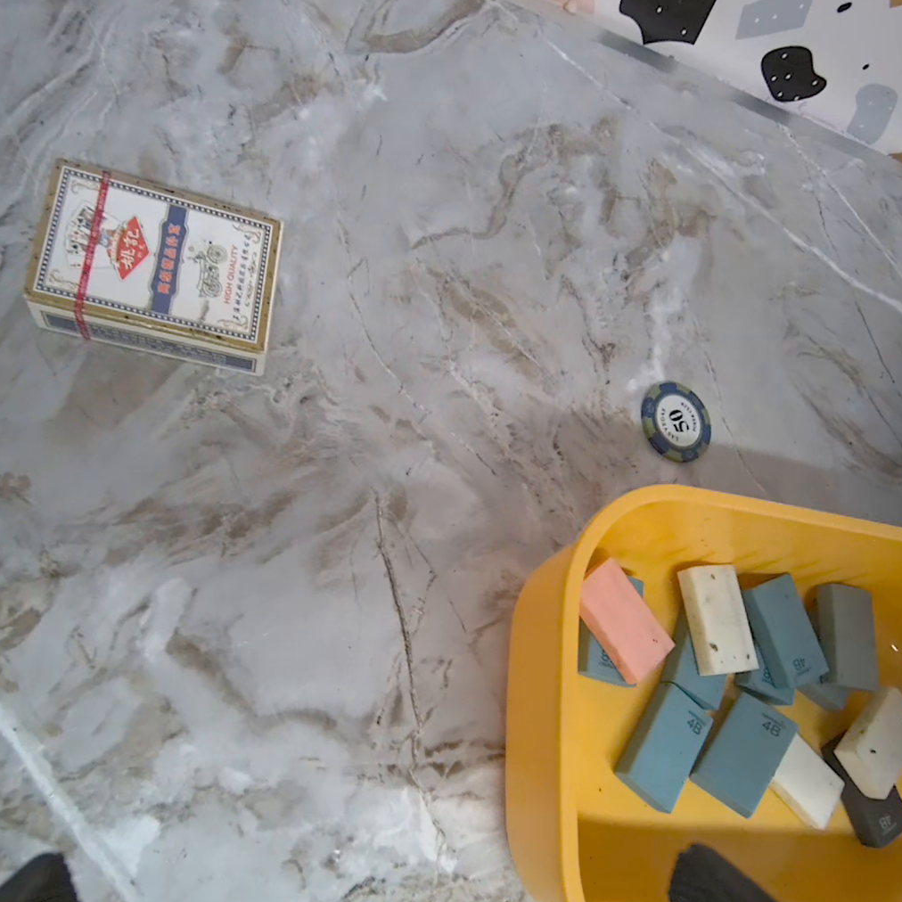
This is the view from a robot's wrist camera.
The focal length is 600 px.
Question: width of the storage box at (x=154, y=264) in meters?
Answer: 0.062

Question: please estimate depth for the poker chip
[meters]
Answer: 0.303

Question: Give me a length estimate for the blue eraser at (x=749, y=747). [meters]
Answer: 0.045

